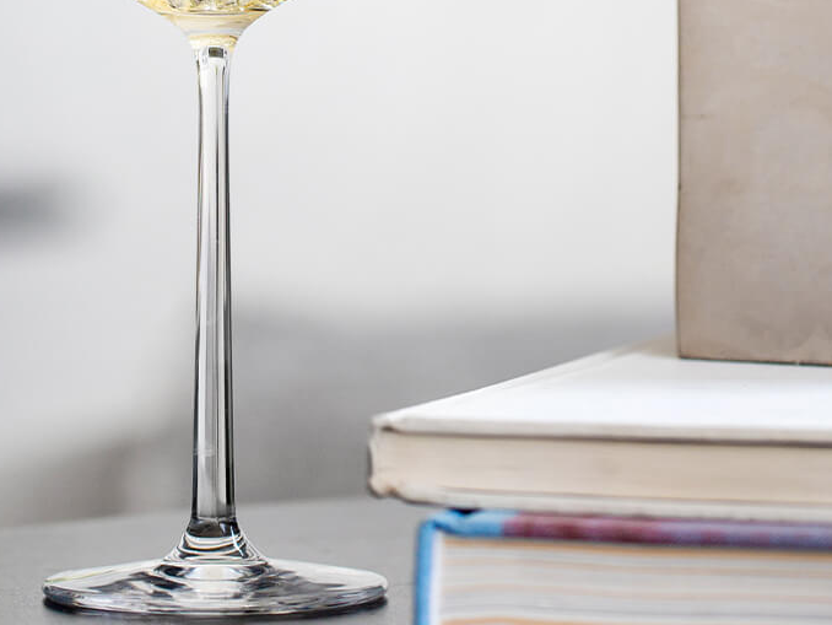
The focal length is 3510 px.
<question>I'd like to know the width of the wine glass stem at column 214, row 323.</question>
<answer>0.8 centimeters.</answer>
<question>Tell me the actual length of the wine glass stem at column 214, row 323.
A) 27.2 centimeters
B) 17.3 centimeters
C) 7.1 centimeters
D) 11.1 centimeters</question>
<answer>D</answer>
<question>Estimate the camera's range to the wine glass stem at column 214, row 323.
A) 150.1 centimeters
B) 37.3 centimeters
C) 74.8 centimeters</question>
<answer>C</answer>
